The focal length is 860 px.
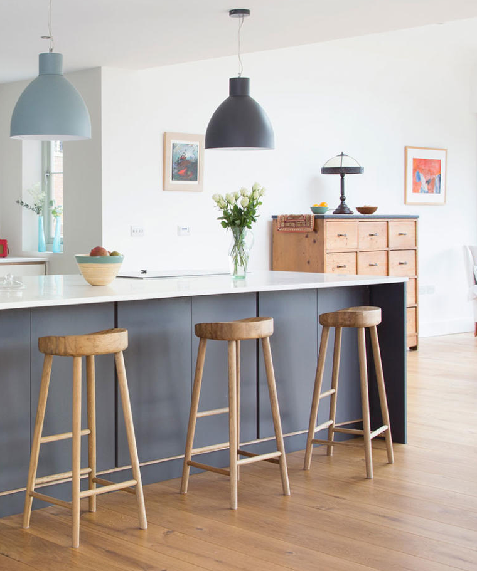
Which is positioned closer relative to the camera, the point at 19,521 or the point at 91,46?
the point at 19,521

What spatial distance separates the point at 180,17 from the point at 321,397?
7.35ft

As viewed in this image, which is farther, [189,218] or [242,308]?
[189,218]

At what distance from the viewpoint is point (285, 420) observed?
4.45 metres

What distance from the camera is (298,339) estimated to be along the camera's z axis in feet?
14.7

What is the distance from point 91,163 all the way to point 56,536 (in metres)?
3.72

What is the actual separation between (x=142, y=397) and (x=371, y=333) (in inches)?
45.8

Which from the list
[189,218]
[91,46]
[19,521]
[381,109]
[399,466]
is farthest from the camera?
[381,109]

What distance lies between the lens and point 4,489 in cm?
344

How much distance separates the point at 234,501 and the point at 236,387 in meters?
0.47

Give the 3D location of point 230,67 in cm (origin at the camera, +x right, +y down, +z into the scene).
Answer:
(-7, -181, 715)

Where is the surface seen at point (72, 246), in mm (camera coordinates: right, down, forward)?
(-1284, -306, 6661)

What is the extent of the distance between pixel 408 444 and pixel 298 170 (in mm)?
3701

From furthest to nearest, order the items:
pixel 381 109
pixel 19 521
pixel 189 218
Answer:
pixel 381 109, pixel 189 218, pixel 19 521

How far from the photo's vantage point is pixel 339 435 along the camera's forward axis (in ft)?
15.8

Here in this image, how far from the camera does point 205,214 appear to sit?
275 inches

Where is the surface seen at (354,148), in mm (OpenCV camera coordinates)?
(1114, -1322, 8277)

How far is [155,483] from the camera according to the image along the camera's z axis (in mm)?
3938

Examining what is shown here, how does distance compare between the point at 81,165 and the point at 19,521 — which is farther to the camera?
the point at 81,165

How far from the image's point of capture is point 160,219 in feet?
22.0

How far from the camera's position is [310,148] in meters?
7.87

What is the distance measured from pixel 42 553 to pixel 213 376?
133cm

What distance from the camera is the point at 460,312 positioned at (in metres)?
9.50
